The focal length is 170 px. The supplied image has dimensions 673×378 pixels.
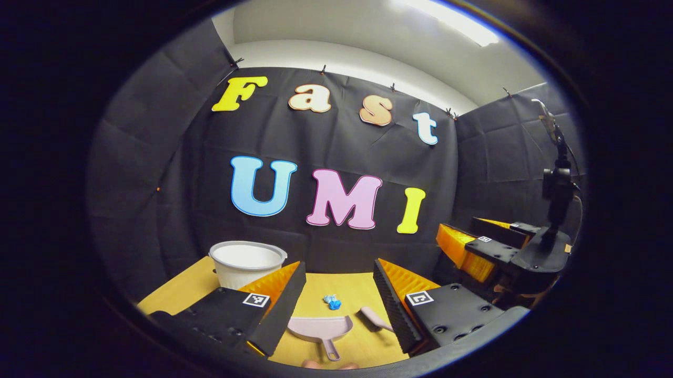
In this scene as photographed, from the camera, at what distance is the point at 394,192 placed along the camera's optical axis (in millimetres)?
891

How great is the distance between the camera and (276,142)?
2.476 feet

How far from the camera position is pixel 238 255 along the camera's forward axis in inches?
18.54

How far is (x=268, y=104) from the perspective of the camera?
2.447 ft

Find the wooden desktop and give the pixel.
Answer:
(190, 289)

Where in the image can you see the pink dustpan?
(321, 327)

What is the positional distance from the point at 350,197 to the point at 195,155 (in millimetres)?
882

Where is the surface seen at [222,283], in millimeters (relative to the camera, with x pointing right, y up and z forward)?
(-323, -293, 327)

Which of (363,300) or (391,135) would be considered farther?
(391,135)

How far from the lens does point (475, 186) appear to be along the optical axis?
86.9 cm

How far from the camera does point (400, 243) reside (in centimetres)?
88.9

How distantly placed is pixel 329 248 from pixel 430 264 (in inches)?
28.74

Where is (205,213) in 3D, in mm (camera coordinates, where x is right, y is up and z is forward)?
(-669, -123, 665)

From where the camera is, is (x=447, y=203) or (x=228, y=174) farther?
(x=447, y=203)

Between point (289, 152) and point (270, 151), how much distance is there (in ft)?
0.32

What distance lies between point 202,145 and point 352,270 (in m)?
1.12

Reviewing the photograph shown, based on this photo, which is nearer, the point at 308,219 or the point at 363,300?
the point at 363,300

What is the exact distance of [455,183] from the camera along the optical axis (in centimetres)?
101.1

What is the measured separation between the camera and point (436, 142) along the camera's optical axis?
3.259 feet

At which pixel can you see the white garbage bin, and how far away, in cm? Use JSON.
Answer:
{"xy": [247, 262], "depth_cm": 47.8}
